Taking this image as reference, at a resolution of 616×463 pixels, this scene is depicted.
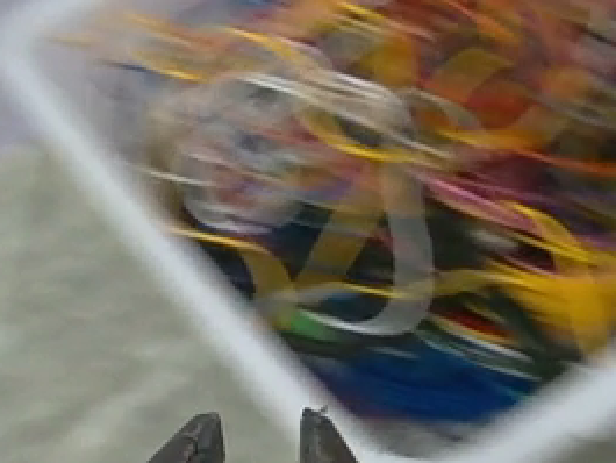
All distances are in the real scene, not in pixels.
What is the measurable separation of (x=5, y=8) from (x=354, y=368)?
302mm

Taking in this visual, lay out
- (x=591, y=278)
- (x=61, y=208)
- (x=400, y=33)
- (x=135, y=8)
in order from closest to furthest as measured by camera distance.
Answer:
1. (x=591, y=278)
2. (x=400, y=33)
3. (x=135, y=8)
4. (x=61, y=208)

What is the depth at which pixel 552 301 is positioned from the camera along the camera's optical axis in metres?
0.332

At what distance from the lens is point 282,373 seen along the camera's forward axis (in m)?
0.276

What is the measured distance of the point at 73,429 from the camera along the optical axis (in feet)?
1.334

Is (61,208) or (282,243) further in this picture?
(61,208)

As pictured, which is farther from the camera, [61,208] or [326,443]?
[61,208]

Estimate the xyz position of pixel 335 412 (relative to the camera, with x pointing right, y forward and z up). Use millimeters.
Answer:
(8, 268, -54)

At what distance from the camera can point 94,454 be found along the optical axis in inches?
15.50

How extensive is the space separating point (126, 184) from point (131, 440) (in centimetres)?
11.8

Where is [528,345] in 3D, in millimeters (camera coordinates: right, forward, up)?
(83, 344, -43)

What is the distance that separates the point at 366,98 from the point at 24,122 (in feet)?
1.007

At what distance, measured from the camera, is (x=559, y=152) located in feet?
1.164

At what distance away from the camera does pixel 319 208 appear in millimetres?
344

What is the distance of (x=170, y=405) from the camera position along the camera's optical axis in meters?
0.406

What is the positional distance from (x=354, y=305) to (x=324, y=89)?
0.255 ft

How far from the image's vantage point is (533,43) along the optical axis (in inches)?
14.51

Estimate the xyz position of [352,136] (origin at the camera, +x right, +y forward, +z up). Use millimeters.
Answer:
(15, 326, 33)

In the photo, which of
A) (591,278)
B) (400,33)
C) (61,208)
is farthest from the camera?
(61,208)

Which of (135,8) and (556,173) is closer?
(556,173)

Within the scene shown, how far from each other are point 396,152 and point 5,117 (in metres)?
0.312

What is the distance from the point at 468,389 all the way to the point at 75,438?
176mm

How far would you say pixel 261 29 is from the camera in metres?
0.385
